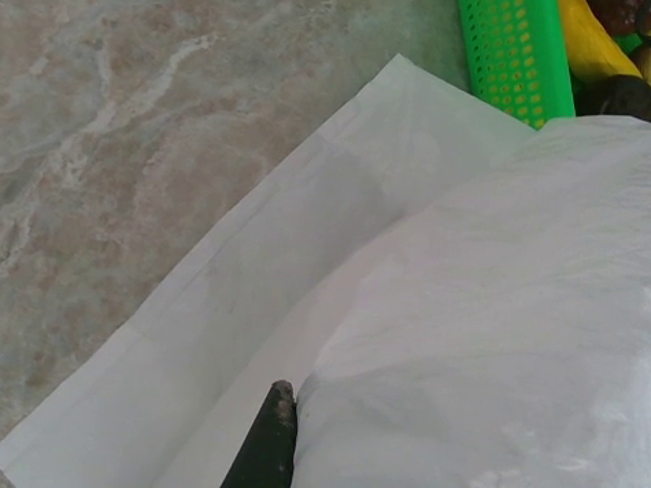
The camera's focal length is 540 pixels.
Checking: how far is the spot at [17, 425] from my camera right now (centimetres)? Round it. 24 centimetres.
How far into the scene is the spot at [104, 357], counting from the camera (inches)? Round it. The camera is 10 inches from the spot at [104, 357].
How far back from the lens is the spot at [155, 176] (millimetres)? Close to 277 millimetres.
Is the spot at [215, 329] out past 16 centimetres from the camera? yes
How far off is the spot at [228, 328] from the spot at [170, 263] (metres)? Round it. They're about 0.05 metres apart.
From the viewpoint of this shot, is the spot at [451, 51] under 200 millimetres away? no
